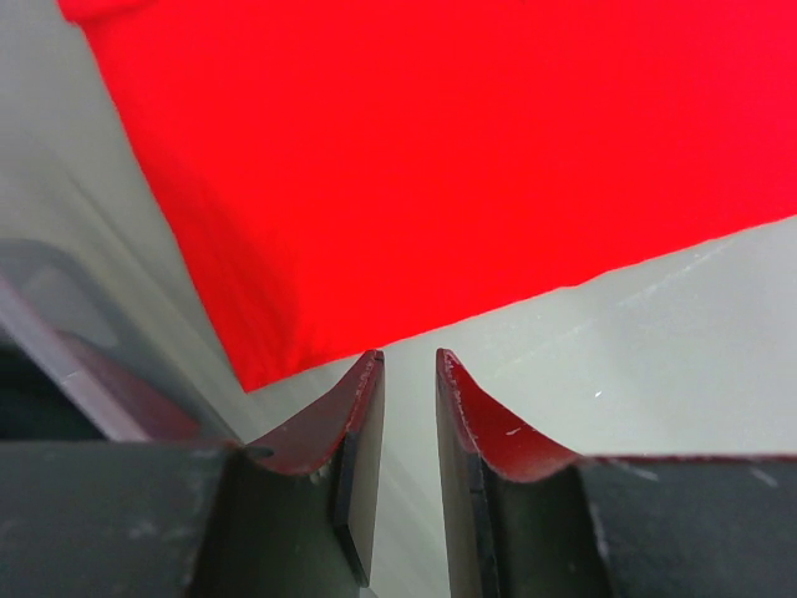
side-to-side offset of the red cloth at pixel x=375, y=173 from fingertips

Maybe 0.016 m to the left.

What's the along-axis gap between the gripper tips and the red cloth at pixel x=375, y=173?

I'd say 0.116 m.

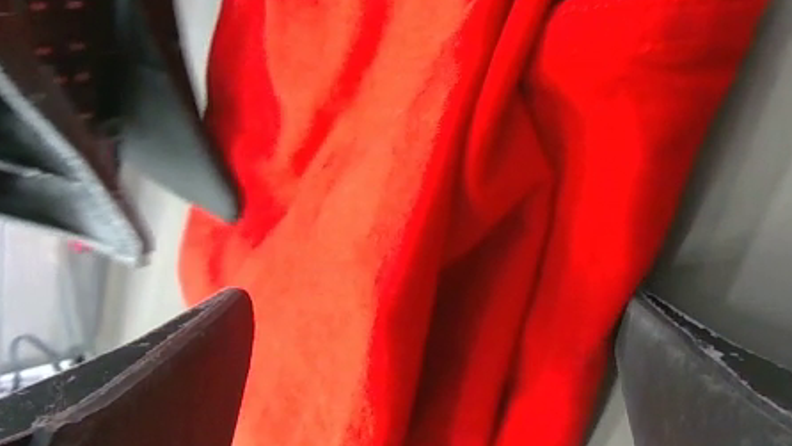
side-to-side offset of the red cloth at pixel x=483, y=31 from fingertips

Maybe 0.010 m to the right.

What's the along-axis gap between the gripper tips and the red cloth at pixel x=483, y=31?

I'd say 0.032 m.

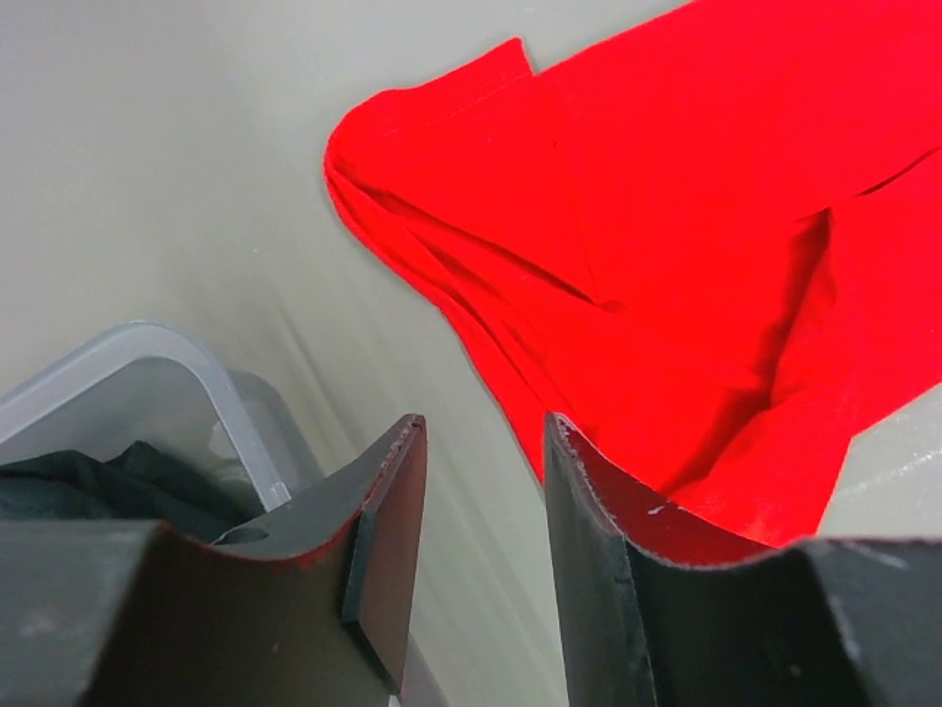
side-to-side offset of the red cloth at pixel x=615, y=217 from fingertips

Maybe 0.063 m to the right.

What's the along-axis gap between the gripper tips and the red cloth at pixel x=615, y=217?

I'd say 0.146 m.

